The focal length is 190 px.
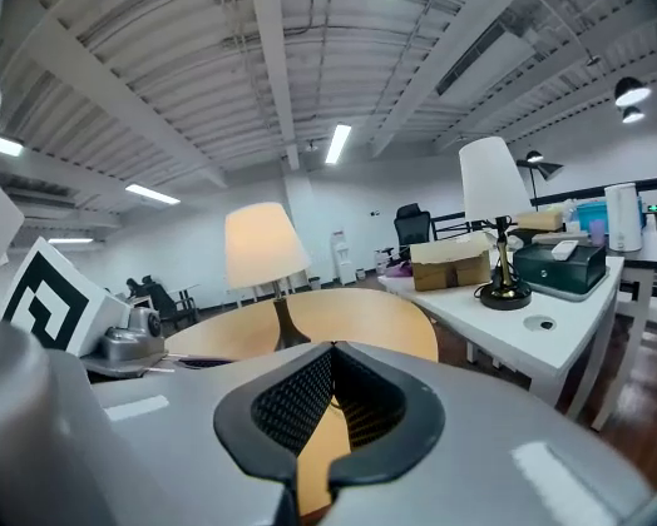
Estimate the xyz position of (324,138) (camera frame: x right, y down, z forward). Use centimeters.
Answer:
(-8.6, -211.5, 282.5)

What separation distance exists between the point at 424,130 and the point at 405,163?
34.95 inches

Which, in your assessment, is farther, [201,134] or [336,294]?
[201,134]

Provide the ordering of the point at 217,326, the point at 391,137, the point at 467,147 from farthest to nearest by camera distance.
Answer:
1. the point at 391,137
2. the point at 217,326
3. the point at 467,147

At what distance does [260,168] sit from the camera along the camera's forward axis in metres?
3.743

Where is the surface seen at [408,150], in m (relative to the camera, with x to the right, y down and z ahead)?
(1.964, -2.756, 3.983)

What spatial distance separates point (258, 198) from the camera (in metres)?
3.826

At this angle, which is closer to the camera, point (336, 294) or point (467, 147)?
point (467, 147)

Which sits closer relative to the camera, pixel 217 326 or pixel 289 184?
pixel 217 326

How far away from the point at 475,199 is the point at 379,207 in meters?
4.027

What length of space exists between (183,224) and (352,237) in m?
3.819

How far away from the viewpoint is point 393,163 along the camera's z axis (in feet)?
13.118

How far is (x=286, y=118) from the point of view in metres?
1.975

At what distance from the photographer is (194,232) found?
365.8 centimetres

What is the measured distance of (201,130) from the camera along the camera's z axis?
2081 mm

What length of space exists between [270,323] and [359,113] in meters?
3.382

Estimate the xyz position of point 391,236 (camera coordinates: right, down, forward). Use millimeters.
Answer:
(1468, -617, 4208)

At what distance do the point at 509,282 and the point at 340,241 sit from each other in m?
3.569

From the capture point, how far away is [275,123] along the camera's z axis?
2.446 m

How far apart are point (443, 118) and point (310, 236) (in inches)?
148.37

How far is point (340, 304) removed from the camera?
723 millimetres

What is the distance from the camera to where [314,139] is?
264.7 centimetres

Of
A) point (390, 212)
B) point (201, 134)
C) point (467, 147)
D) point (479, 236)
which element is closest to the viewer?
point (467, 147)
